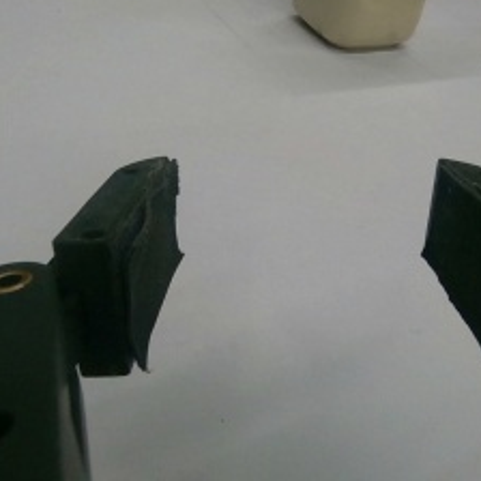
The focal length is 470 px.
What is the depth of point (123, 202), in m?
0.087
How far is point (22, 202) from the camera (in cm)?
18.4
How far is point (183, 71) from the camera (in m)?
0.284
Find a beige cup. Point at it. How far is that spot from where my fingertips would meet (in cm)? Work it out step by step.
Where the fingertips would meet: pixel (300, 203), depth ≈ 10.8 cm
Beige cup: pixel (359, 3), depth ≈ 31.5 cm
Forward = object depth - fingertip depth = 31.5 - 10.8 = 20.7 cm
Right of the fingertips ≈ 5.0 cm
Down from the fingertips ≈ -14.5 cm
Straight-line distance = √(forward² + right² + down²) = √(20.7² + 5.0² + (-14.5)²) = 25.8 cm
